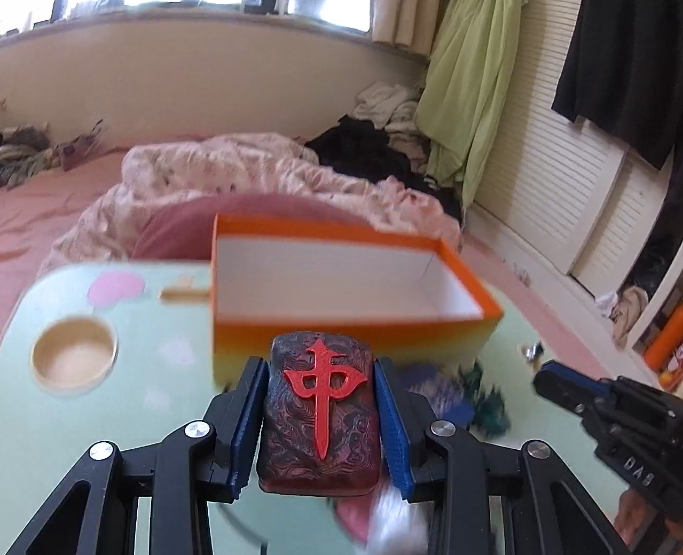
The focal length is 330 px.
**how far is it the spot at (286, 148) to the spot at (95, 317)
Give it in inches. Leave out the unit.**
29.1

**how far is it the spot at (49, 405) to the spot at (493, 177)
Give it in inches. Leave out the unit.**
50.3

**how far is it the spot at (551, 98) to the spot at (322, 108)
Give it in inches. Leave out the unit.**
35.6

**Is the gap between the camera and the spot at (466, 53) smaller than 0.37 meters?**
No

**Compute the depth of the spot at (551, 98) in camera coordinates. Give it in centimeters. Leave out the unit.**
79.5

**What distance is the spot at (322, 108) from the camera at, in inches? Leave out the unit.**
49.1

